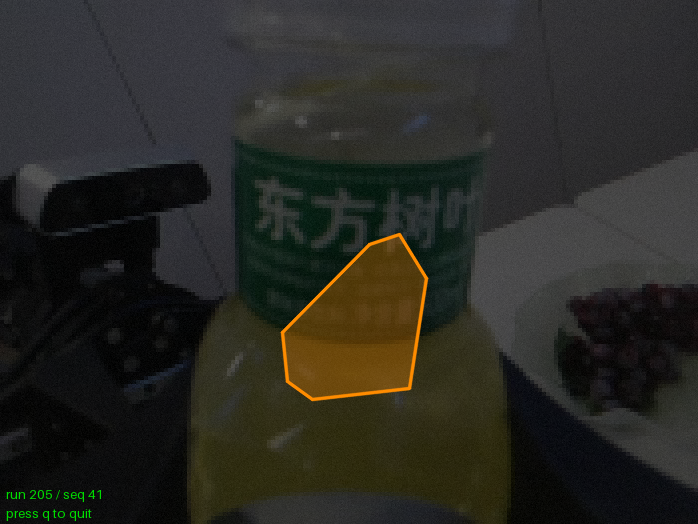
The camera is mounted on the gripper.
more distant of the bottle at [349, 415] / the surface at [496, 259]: the surface at [496, 259]
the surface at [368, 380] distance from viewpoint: 8 centimetres
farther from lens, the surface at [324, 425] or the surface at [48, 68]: the surface at [48, 68]
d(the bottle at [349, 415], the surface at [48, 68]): 115 centimetres
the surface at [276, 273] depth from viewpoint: 8 centimetres
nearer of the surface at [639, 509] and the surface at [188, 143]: the surface at [639, 509]
